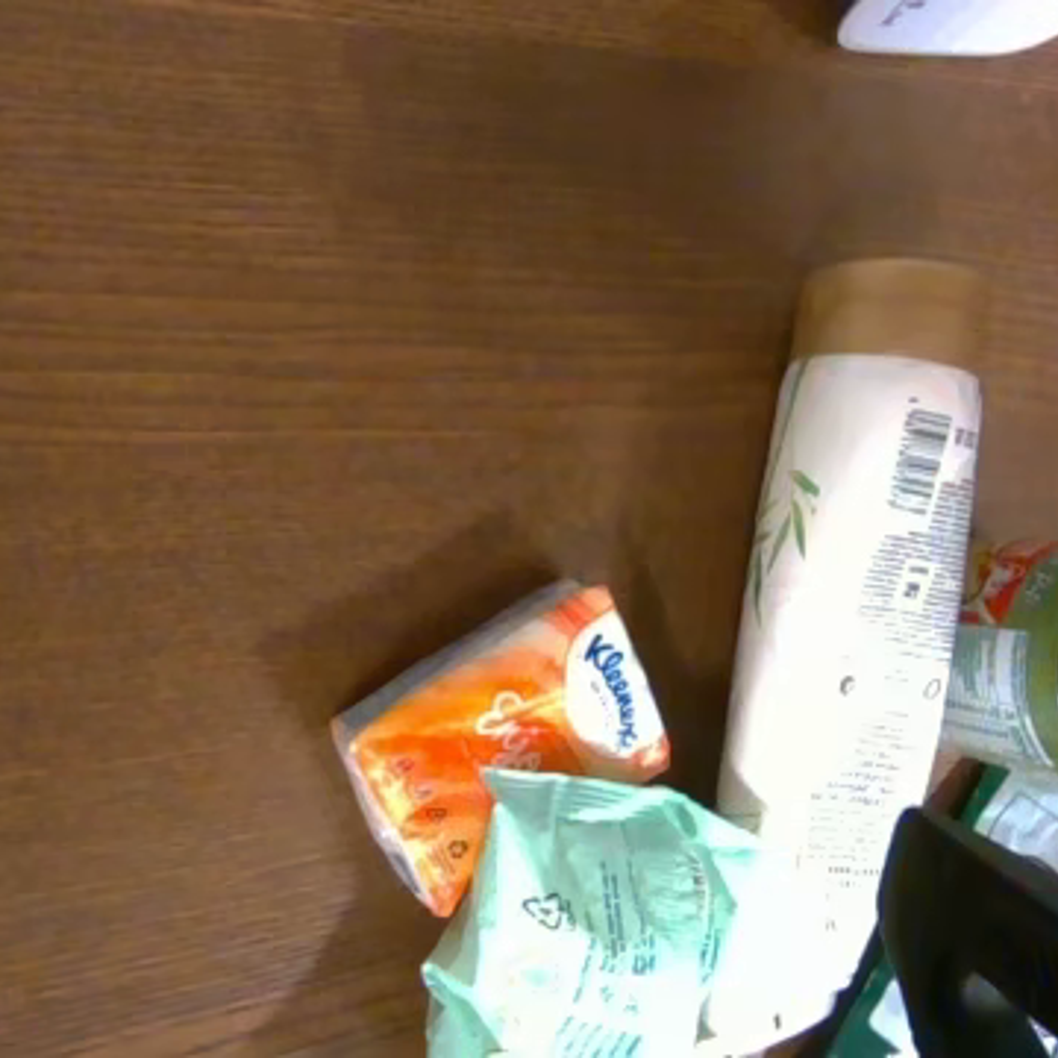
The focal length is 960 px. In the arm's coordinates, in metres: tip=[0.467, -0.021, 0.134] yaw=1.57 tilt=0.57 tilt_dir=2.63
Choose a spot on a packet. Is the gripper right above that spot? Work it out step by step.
Packet: at (568, 971)
Going straight down, the gripper lands at: (236, 686)
Offset right in the image ≈ 0.069 m
Offset up in the image ≈ -0.061 m
Image right, in the arm's axes = (cos(yaw), sin(yaw)) = (cos(1.57), sin(1.57)) = (0.001, 1.000)
Image up, in the arm's axes = (-sin(yaw), cos(yaw)) = (-1.000, 0.001)
Move = offset right · image right + offset up · image up = 0.069 · (0.001, 1.000) + (-0.061) · (-1.000, 0.001) = (0.061, 0.069) m
New position = tip + move = (0.467, -0.021) + (0.061, 0.069) = (0.528, 0.048) m
Distance to move = √(0.061² + 0.069²) = 0.092 m
Lined up (within 0.02 m)? 0.092 ≥ 0.02, so no
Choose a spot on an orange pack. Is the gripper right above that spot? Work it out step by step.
Orange pack: at (527, 700)
Going straight down, the gripper lands at: (236, 686)
Offset right in the image ≈ 0.064 m
Offset up in the image ≈ -0.002 m
Image right, in the arm's axes = (cos(yaw), sin(yaw)) = (cos(1.57), sin(1.57)) = (0.001, 1.000)
Image up, in the arm's axes = (-sin(yaw), cos(yaw)) = (-1.000, 0.001)
Move = offset right · image right + offset up · image up = 0.064 · (0.001, 1.000) + (-0.002) · (-1.000, 0.001) = (0.002, 0.064) m
New position = tip + move = (0.467, -0.021) + (0.002, 0.064) = (0.469, 0.043) m
Distance to move = √(0.002² + 0.064²) = 0.064 m
Lined up (within 0.02 m)? 0.064 ≥ 0.02, so no
